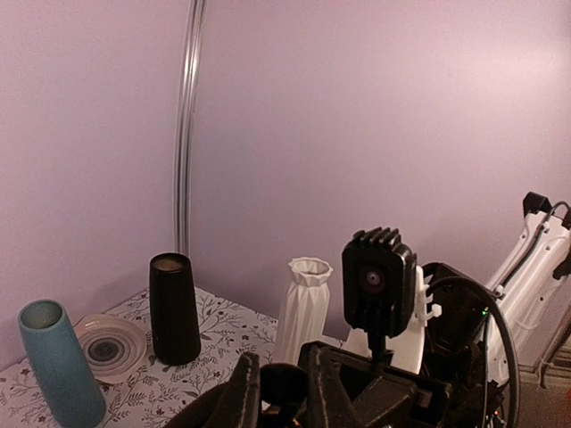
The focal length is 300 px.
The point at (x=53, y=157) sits 45 centimeters from the camera.
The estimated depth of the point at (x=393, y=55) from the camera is 53 centimeters.
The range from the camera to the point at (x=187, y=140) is 76 centimeters.
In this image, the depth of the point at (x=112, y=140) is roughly 57 centimeters.
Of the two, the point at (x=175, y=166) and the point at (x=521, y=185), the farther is the point at (x=175, y=166).
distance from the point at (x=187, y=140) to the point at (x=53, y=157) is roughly 37 centimeters
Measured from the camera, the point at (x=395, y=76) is 54 centimeters away.
